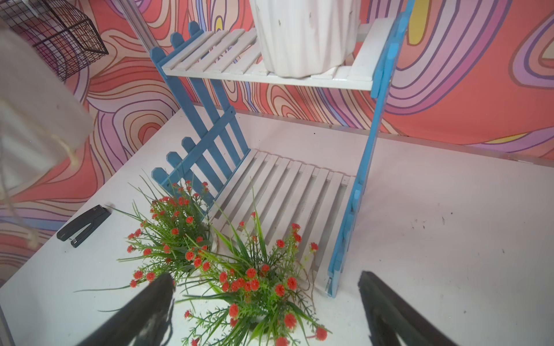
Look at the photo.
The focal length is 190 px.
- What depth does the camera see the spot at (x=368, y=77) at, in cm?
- Looks like 15.6 centimeters.
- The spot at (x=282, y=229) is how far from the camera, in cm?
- Approximately 38.0 centimeters.
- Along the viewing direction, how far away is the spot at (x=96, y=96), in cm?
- Around 57.3 centimeters.
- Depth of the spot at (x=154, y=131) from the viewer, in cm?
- The spot at (x=154, y=131) sits about 75.7 centimeters away.
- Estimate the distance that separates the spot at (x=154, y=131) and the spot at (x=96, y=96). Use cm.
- It comes to 20.4 centimeters.
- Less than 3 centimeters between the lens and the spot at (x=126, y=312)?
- No.
